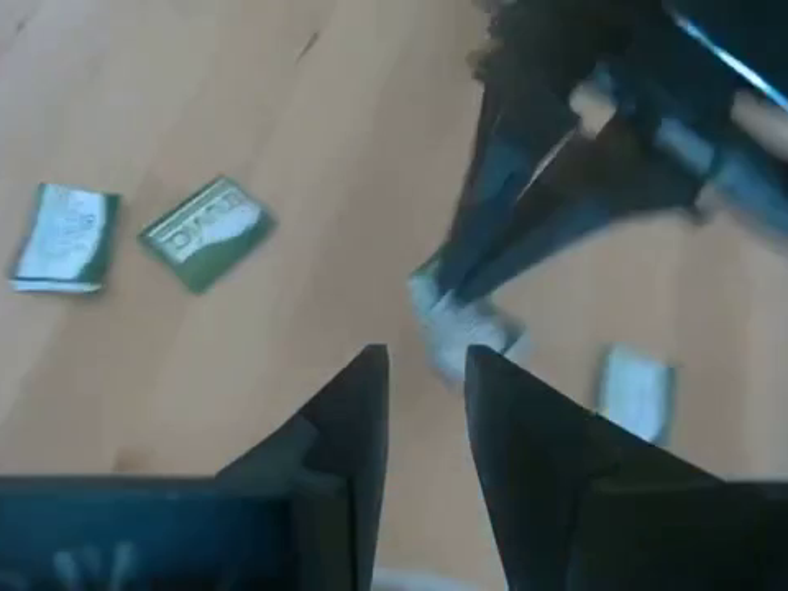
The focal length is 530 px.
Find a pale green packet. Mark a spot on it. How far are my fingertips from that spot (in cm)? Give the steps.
Where the fingertips would meet: at (424, 386), depth: about 10.9 cm
Pale green packet: at (61, 265), depth: about 23.2 cm
Forward = object depth - fingertip depth = 23.2 - 10.9 = 12.3 cm
Right of the fingertips: about -14.7 cm
Down from the fingertips: about -3.2 cm
Total distance = sqrt(forward^2 + right^2 + down^2) = sqrt(12.3^2 + (-14.7)^2 + (-3.2)^2) = 19.4 cm
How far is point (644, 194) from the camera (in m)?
0.15
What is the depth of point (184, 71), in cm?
28.7
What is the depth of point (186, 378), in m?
0.23
